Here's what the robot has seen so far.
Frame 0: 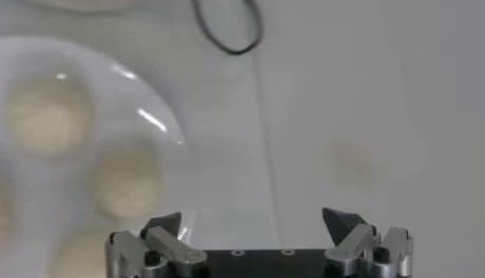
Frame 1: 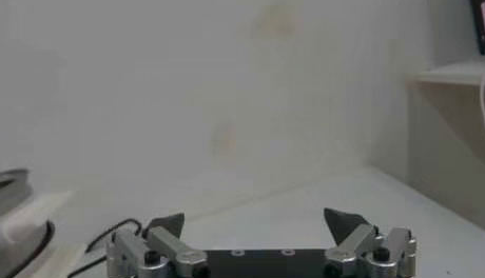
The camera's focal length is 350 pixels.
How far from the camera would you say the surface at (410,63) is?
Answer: About 0.682m.
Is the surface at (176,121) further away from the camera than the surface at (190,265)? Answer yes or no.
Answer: Yes.
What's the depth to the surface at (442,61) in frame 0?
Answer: About 0.381m.
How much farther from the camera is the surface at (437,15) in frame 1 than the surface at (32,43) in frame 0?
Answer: 0.332m.
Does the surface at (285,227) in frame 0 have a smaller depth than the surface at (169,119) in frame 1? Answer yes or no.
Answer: Yes.
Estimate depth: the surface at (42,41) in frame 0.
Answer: About 0.349m.
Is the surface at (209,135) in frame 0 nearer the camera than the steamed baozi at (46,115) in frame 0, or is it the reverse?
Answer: The steamed baozi at (46,115) in frame 0.
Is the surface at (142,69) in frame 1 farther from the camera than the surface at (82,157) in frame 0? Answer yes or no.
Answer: Yes.
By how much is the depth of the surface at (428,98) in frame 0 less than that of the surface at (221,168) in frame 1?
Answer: 0.272m.
